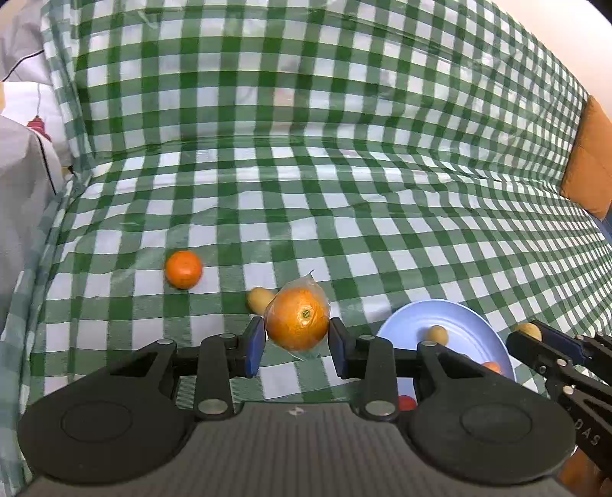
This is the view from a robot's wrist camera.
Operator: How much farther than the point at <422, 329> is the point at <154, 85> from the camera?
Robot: ~4.7 cm
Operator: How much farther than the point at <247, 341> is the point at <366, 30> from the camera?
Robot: ~25.5 cm
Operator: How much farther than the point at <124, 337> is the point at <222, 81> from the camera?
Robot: ~14.1 cm
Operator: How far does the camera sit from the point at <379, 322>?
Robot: ~30.2 cm
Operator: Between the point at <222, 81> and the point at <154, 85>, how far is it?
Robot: ~10.8 cm
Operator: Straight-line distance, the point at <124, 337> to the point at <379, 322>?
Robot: ~27.0 cm
